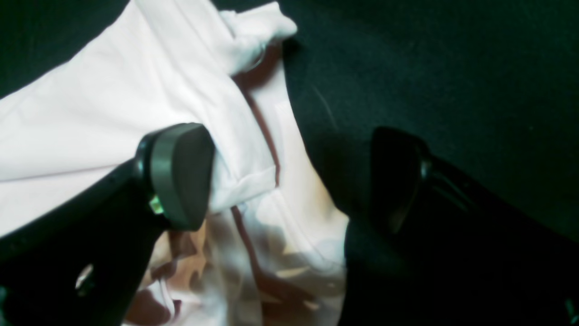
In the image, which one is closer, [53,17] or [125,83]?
[125,83]

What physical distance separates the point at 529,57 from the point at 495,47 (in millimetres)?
13

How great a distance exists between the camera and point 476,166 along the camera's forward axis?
10.6 centimetres

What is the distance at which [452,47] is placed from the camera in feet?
0.329

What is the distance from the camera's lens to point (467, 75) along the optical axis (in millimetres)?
101

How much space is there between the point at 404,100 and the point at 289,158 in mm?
57

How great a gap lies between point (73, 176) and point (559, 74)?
0.666 feet

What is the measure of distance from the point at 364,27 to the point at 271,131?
60 mm

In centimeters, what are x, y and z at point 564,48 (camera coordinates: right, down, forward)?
(10.5, -4.4, 9.3)

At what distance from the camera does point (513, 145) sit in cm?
10.2

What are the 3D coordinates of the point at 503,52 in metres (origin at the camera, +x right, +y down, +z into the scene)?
(0.084, -0.044, 0.097)

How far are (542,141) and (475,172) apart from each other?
0.027 m

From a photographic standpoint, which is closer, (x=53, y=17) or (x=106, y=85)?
(x=106, y=85)

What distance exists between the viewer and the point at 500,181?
105mm

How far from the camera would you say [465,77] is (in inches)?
3.99

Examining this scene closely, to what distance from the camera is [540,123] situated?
0.324ft

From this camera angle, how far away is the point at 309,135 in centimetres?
11.7

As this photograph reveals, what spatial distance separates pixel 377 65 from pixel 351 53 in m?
0.012

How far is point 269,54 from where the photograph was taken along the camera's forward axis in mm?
107

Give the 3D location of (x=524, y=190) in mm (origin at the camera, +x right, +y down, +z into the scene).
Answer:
(99, 11, 104)
